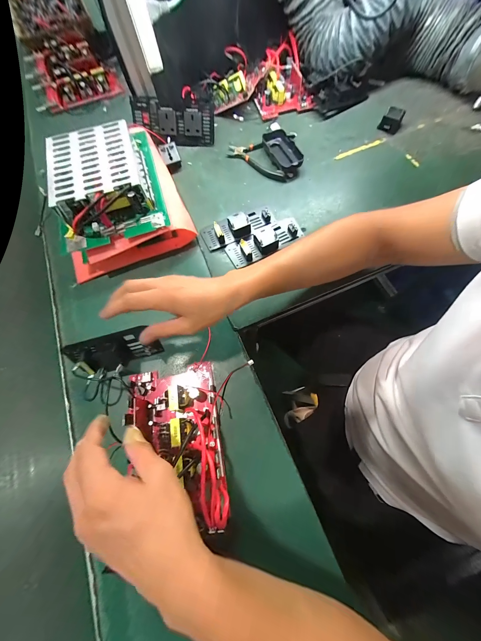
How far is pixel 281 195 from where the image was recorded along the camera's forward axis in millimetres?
467

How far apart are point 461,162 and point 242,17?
558 mm

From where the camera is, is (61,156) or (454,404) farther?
(61,156)

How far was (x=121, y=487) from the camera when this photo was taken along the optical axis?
0.581 ft

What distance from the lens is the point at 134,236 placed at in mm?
387

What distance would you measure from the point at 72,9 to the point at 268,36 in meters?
0.719

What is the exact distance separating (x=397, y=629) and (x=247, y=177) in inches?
31.75

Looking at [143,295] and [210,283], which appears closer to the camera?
[143,295]

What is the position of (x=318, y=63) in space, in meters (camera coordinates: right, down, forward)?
(0.174, -0.575, 0.510)

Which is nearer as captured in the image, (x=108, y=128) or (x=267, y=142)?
(x=108, y=128)

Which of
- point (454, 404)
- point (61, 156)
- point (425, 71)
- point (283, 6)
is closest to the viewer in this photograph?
point (454, 404)

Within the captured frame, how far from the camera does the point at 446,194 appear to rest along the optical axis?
0.260 meters

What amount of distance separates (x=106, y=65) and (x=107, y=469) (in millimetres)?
967

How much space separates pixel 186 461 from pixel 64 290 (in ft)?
1.207

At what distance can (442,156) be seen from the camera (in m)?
0.470

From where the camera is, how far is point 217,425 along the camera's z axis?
326 millimetres

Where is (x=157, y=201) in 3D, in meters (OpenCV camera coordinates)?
(-0.144, -0.206, 0.394)

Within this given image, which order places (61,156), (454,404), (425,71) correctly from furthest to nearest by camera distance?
(425,71), (61,156), (454,404)

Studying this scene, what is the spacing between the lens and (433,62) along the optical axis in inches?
19.86

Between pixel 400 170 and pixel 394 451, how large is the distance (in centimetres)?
52.9

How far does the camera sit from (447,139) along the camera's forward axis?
1.587 ft

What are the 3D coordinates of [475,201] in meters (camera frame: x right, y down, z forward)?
(0.225, -0.114, 0.218)

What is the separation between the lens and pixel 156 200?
393 millimetres
